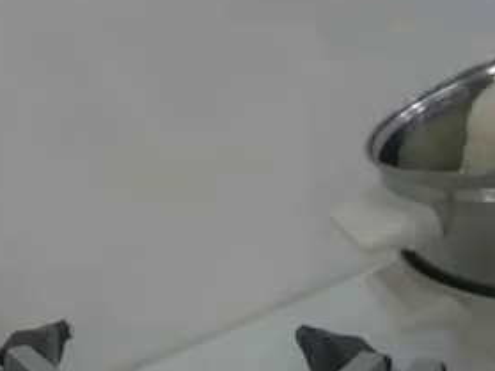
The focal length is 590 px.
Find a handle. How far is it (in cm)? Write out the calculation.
Pixel: (385, 222)
Opposite edges: (348, 236), (425, 204)
Span in pixels = √((425 - 348)² + (236 - 204)²) = 83 px
True span ≈ 4.9 cm
Distance = focal length × true span / span in pixels = 590 × 4.9 / 83 = 34.8 cm
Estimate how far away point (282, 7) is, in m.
0.649
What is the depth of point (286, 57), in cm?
66.0
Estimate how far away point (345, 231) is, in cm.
38.0
